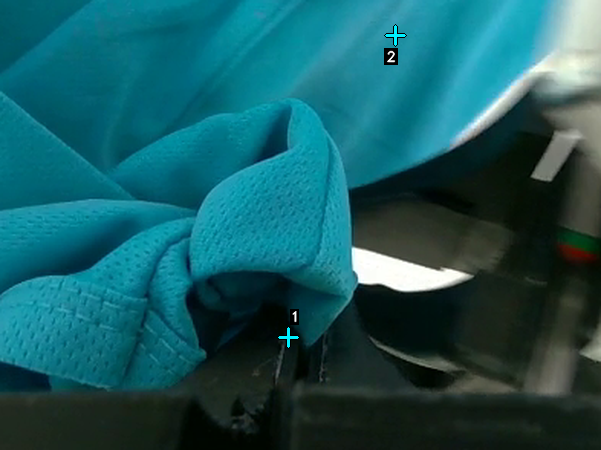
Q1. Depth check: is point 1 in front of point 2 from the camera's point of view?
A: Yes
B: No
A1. A: Yes

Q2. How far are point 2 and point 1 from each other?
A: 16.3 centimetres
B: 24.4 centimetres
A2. A: 16.3 centimetres

